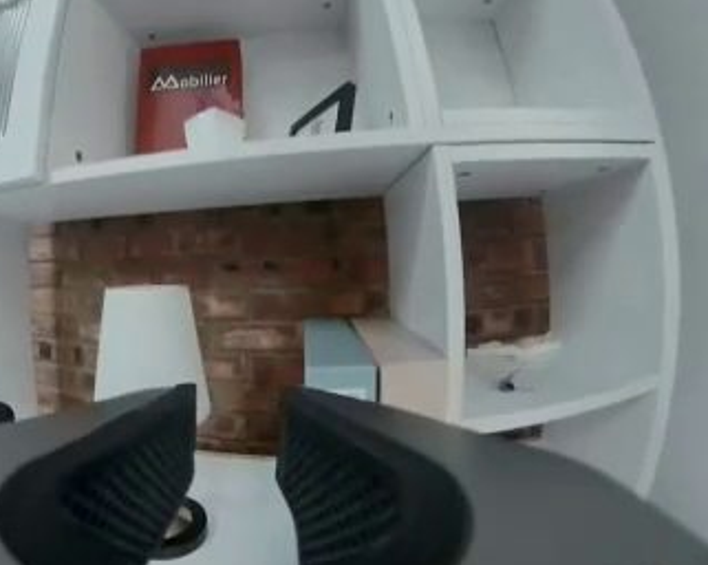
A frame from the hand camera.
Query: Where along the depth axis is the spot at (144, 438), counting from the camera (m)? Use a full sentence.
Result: From where the picture was taken, the spot at (144, 438) is about 0.074 meters away.
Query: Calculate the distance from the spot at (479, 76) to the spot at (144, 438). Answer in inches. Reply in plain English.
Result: Straight-line distance, the spot at (479, 76) to the spot at (144, 438): 26.6 inches.
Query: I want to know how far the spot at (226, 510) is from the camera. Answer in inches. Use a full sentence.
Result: Seen from the camera, the spot at (226, 510) lies at a depth of 19.1 inches.
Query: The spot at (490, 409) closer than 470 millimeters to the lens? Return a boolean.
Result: True
